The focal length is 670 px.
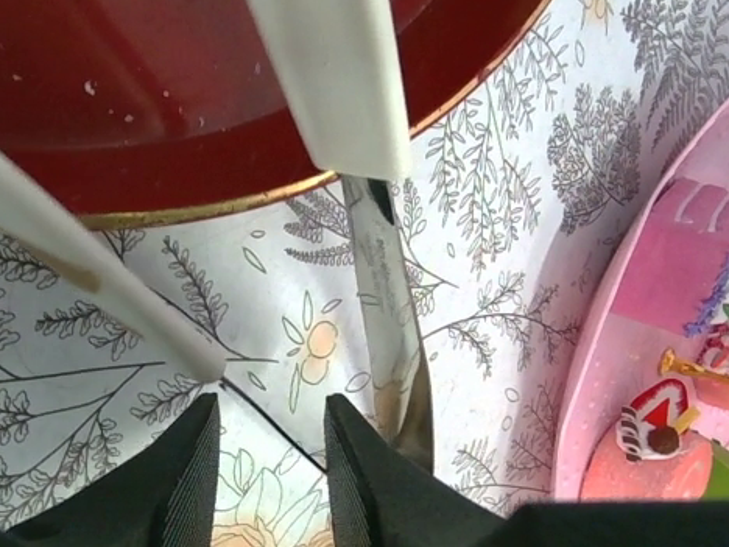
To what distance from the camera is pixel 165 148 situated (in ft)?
0.41

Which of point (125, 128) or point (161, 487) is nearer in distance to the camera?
point (161, 487)

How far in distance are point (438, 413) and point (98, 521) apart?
0.529 ft

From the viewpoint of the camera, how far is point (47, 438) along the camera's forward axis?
12.6 centimetres

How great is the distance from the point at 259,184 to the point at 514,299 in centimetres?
14.1

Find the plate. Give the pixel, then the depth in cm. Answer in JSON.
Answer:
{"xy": [88, 78], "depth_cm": 11.5}

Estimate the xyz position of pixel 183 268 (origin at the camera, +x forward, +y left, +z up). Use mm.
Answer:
(142, 39, 1)

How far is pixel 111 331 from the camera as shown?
0.13m

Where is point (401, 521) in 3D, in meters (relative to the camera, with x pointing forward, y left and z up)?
(0.076, -0.004, -0.028)

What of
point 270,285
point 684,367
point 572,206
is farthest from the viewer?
point 684,367

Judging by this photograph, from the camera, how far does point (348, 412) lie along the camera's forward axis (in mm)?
129

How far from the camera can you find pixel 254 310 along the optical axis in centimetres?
15.8

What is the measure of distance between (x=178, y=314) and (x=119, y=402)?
23 mm

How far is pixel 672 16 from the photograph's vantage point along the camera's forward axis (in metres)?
0.28

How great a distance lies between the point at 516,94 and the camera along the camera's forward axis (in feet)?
0.71

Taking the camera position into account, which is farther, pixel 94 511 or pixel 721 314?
pixel 721 314

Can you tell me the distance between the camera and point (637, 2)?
0.26 m

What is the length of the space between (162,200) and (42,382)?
47 millimetres
